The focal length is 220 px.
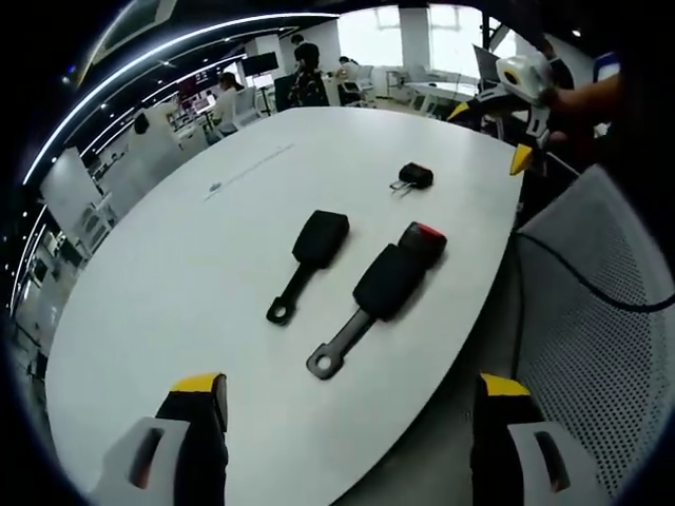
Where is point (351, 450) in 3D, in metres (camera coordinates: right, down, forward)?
(0.005, 0.159, 0.146)

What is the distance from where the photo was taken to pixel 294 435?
157mm

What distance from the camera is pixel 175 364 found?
0.20 meters

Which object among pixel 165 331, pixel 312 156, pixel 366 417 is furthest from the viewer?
pixel 312 156

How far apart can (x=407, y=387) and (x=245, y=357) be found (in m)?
0.17

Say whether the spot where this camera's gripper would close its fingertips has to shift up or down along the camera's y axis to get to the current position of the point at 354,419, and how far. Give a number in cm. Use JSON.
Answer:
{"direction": "down", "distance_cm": 7.5}

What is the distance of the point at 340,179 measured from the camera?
0.38 metres

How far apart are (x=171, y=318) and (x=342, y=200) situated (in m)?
0.32

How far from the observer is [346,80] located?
3.00 m

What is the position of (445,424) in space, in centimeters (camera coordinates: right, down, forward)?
(9.0, 14.2, 15.1)

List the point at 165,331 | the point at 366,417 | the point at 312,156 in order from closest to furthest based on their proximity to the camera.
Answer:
1. the point at 366,417
2. the point at 165,331
3. the point at 312,156

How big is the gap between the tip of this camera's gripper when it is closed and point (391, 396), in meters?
0.09

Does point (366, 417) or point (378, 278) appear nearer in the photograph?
point (366, 417)

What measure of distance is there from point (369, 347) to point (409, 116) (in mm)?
736

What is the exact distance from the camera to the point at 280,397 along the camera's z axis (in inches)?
7.11

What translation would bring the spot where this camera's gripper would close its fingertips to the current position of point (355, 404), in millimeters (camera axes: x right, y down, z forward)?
(6, 63, 57)

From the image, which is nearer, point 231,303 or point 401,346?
point 401,346

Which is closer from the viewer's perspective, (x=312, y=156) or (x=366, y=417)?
(x=366, y=417)

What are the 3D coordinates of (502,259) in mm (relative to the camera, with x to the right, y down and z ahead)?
(208, -11, 243)

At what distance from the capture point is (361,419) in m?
0.16

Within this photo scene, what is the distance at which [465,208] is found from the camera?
307 millimetres

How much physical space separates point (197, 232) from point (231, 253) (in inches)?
4.84

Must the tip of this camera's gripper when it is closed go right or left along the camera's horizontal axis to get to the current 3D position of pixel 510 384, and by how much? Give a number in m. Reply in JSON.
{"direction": "right", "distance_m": 0.071}

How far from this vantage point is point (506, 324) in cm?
19.5

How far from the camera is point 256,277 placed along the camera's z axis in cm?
26.8

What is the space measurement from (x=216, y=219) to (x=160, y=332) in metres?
0.23

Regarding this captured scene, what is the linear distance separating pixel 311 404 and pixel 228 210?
359 millimetres
